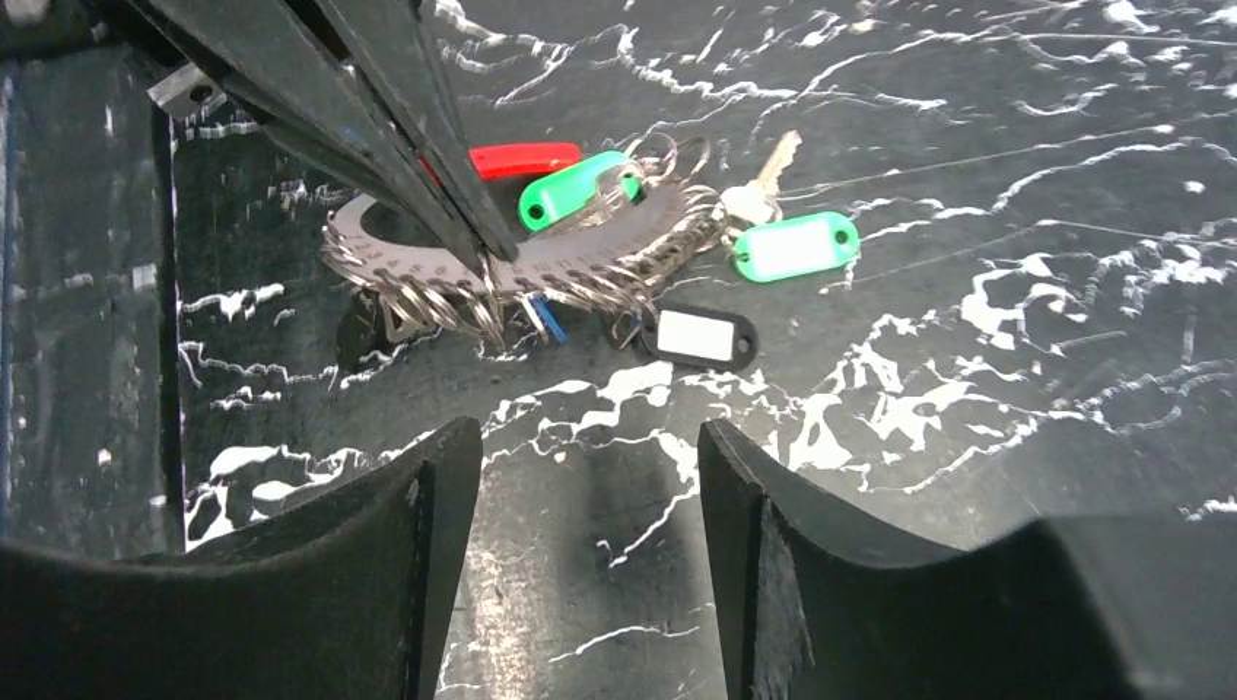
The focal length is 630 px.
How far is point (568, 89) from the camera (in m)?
0.27
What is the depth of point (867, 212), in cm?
25.2
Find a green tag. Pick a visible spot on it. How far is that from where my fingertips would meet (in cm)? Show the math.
Where the fingertips would meet: at (586, 431), depth ≈ 14.9 cm
Green tag: at (788, 248), depth ≈ 24.6 cm
Forward = object depth - fingertip depth = 24.6 - 14.9 = 9.7 cm
Right of the fingertips ≈ 7.4 cm
Down from the fingertips ≈ -6.0 cm
Total distance = √(forward² + right² + down²) = √(9.7² + 7.4² + (-6.0)²) = 13.6 cm
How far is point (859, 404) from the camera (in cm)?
23.6
